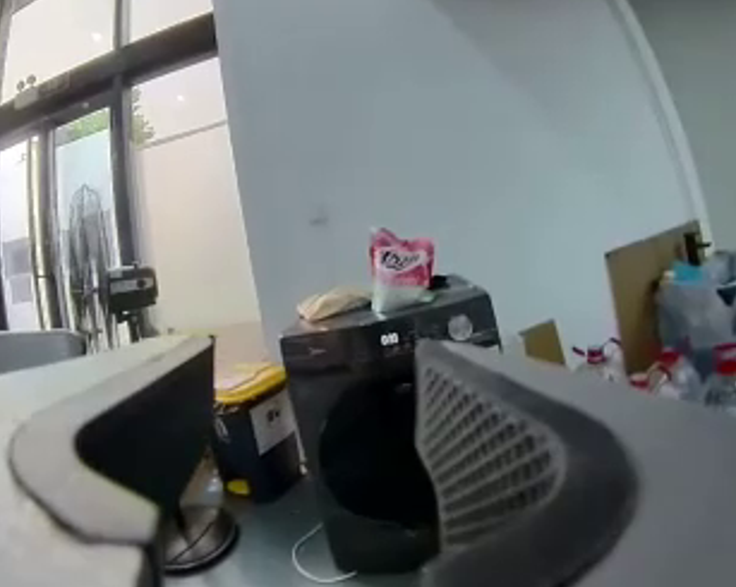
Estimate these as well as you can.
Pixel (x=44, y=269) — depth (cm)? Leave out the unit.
212.6
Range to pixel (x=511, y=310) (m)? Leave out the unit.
1.750
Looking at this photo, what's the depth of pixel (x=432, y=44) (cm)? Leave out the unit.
153.2
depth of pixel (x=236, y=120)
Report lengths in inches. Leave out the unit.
64.1
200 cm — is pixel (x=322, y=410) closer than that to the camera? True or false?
true
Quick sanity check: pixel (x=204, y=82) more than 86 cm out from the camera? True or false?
true
